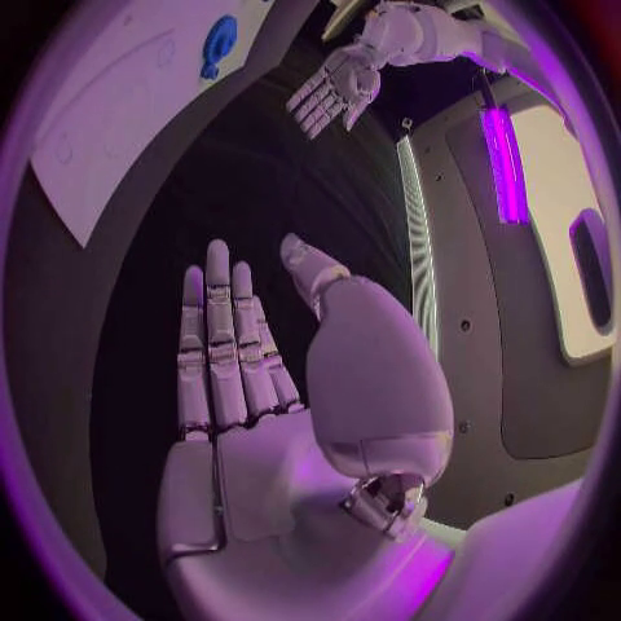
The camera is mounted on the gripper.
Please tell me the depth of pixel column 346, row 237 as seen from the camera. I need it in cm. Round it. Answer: The depth is 105 cm.
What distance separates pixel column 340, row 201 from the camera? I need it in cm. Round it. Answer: Close to 105 cm.
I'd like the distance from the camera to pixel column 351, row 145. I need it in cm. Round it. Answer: Pixel column 351, row 145 sits about 124 cm away.
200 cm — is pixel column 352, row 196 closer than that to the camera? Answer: Yes
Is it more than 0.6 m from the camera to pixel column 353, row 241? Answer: Yes
